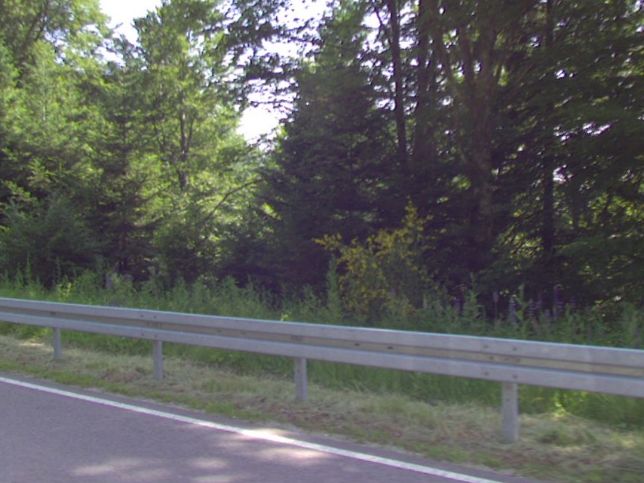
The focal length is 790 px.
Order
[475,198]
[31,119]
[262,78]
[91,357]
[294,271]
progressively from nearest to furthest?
[91,357] → [475,198] → [294,271] → [262,78] → [31,119]

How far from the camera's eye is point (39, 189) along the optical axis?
23.5 m

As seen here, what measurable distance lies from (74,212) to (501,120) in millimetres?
10569

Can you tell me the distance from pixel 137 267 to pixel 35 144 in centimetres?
515

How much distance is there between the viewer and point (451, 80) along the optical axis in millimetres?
16573

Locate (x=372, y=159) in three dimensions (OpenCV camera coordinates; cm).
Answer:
(108, -176, 1757)

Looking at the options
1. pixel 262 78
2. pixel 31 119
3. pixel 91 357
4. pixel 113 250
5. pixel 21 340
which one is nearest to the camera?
pixel 91 357

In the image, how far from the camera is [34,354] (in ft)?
33.6

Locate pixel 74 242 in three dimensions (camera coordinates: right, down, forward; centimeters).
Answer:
(-630, 4, 1955)

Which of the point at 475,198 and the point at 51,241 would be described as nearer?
the point at 475,198

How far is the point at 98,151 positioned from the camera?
24.3 meters

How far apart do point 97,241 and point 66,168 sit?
4418 millimetres

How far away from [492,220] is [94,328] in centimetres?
949

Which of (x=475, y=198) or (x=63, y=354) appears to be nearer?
(x=63, y=354)

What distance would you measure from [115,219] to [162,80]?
2670 cm

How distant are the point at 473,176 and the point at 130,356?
8.74 meters

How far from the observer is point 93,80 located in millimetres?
42446

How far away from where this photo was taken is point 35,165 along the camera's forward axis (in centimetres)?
2358

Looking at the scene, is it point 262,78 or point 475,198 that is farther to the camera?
point 262,78

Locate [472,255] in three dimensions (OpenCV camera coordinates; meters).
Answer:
(3.07, 0.27, 16.58)

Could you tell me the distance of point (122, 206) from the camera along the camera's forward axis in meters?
22.1

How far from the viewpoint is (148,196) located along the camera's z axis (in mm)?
23341

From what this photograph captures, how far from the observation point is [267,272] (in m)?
19.7
